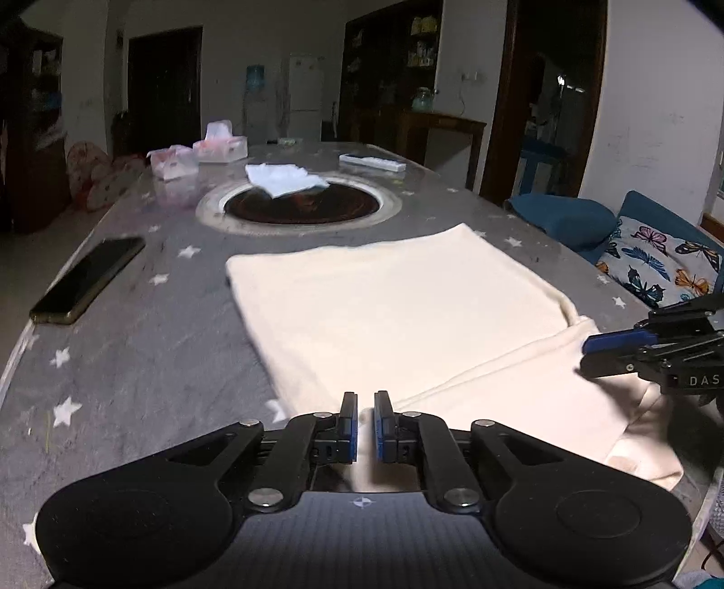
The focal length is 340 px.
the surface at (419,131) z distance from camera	2.825 meters.
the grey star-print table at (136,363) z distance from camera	0.197 meters.
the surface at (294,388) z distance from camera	0.186 meters.
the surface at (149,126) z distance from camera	3.288 meters.
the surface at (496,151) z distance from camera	2.192 meters.
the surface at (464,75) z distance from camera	2.170 meters.
